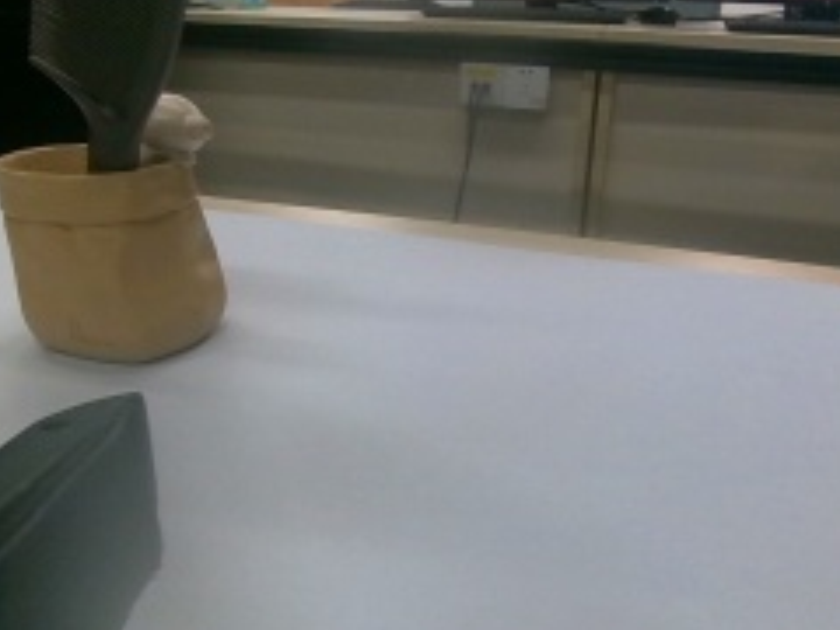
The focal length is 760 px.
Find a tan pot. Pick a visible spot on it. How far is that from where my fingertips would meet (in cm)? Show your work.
Where the fingertips would meet: pixel (513, 410), depth ≈ 11.2 cm
Tan pot: pixel (124, 292), depth ≈ 29.9 cm
Ahead = object depth - fingertip depth = 29.9 - 11.2 = 18.7 cm
Right of the fingertips ≈ -13.9 cm
Down from the fingertips ≈ -3.6 cm
Total distance = sqrt(ahead^2 + right^2 + down^2) = sqrt(18.7^2 + (-13.9)^2 + (-3.6)^2) = 23.6 cm
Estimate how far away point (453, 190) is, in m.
1.60
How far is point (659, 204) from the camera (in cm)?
148.1
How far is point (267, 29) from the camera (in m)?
1.57
